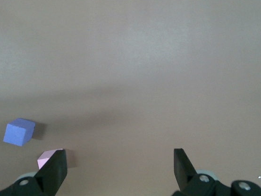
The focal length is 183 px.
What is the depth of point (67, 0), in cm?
56.9
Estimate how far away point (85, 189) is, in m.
0.654
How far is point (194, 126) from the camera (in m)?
0.641
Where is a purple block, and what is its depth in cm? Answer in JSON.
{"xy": [19, 131], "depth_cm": 54.9}
